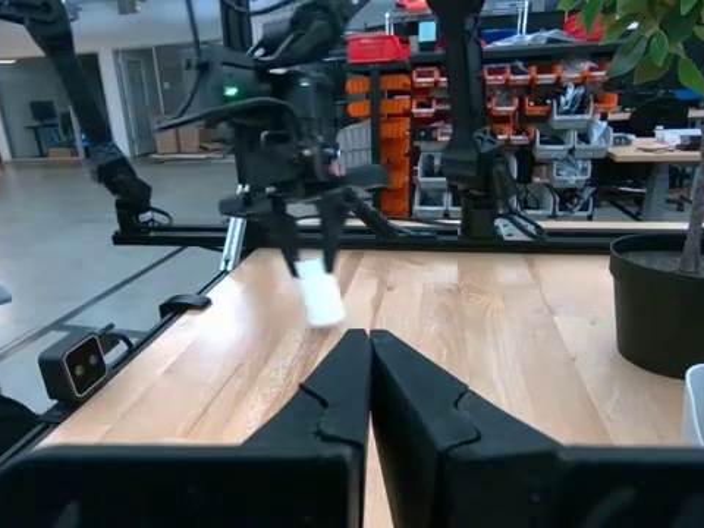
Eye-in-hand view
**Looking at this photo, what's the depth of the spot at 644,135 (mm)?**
Approx. 2575 millimetres

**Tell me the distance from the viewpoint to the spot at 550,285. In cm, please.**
Approx. 59.8 centimetres

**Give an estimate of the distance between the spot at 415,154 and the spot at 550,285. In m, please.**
Approx. 1.786 metres

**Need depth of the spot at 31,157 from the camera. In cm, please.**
Approx. 443.7 centimetres

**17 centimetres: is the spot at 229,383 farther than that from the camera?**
Yes

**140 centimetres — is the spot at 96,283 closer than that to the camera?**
No

